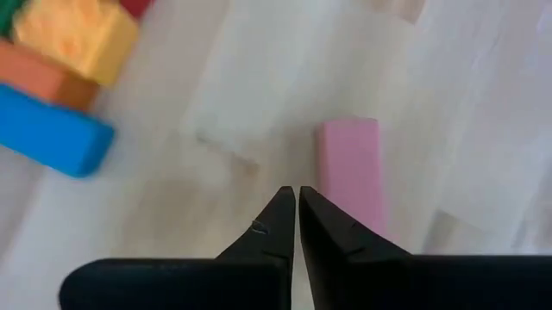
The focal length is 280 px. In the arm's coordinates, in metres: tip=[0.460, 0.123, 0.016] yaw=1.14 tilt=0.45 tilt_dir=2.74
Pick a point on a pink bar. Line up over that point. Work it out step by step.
Pink bar: pixel (350, 172)
Spot straight below the gripper: (298, 197)
Offset right in the image ≈ 0.022 m
Offset up in the image ≈ 0.012 m
Image right, in the arm's axes = (cos(yaw), sin(yaw)) = (cos(1.14), sin(1.14)) = (0.418, 0.909)
Image up, in the arm's axes = (-sin(yaw), cos(yaw)) = (-0.909, 0.418)
Move = offset right × image right + offset up × image up = 0.022 × (0.418, 0.909) + 0.012 × (-0.909, 0.418) = (-0.002, 0.025) m
New position = tip + move = (0.460, 0.123) + (-0.002, 0.025) = (0.458, 0.148) m
Distance to move = √((-0.002)² + 0.025²) = 0.025 m
Already lined up (within 0.02 m)? 0.025 ≥ 0.02, so no
